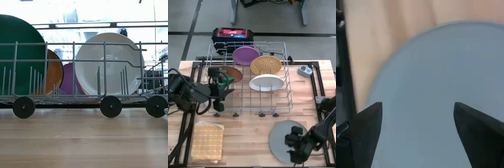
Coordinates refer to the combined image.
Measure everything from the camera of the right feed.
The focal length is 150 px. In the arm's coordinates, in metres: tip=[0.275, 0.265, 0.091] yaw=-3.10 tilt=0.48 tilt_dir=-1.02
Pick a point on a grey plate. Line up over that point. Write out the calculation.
Grey plate: pixel (461, 70)
Going straight down, the gripper lands at: (435, 101)
Error right in the picture ≈ 0.033 m
Error up in the picture ≈ 0.040 m
Picture right, in the arm's axes = (cos(yaw), sin(yaw)) = (cos(-3.10), sin(-3.10)) = (-0.999, -0.042)
Picture up, in the arm's axes = (-sin(yaw), cos(yaw)) = (0.042, -0.999)
Move = error right × picture right + error up × picture up = 0.033 × (-0.999, -0.042) + 0.040 × (0.042, -0.999) = (-0.031, -0.041) m
Target = tip + move = (0.275, 0.265) + (-0.031, -0.041) = (0.244, 0.224) m
Distance to move = √((-0.031)² + (-0.041)²) = 0.051 m
Lined up already (within 0.02 m)? 0.051 ≥ 0.02, so no
